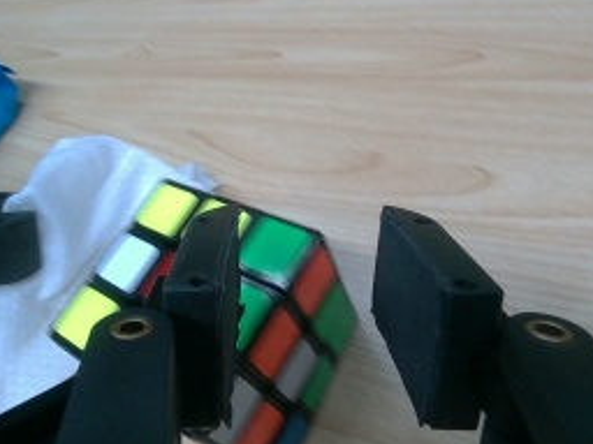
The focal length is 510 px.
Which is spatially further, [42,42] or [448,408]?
[42,42]

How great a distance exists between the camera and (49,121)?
29.4cm

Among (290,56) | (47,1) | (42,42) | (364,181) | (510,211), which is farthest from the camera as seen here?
(47,1)

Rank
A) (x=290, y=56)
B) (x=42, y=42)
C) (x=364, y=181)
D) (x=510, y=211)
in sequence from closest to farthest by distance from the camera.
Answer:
(x=510, y=211), (x=364, y=181), (x=290, y=56), (x=42, y=42)

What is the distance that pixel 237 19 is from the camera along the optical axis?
0.964ft

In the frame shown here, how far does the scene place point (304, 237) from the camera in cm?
11.8

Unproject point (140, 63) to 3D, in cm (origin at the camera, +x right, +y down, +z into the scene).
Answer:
(-9.5, -9.6, 29.9)

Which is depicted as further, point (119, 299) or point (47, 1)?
point (47, 1)

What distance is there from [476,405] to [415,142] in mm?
141

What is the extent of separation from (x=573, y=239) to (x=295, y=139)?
4.48 inches

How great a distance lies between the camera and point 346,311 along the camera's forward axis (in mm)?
156

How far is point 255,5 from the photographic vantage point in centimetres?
29.6

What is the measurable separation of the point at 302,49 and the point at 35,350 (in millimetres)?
187

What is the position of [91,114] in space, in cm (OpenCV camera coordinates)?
(-11.9, -6.3, 28.5)

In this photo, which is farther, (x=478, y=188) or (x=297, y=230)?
(x=478, y=188)

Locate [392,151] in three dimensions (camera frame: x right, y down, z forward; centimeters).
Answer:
(3.8, -2.8, 20.5)

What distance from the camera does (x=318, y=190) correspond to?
0.204 meters

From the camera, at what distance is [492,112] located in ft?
0.658

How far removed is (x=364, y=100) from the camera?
0.225m

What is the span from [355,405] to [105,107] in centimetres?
22.0

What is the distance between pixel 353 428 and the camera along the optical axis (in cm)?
15.0

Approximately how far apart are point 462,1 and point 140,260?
0.658ft

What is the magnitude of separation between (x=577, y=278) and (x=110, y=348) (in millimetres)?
143
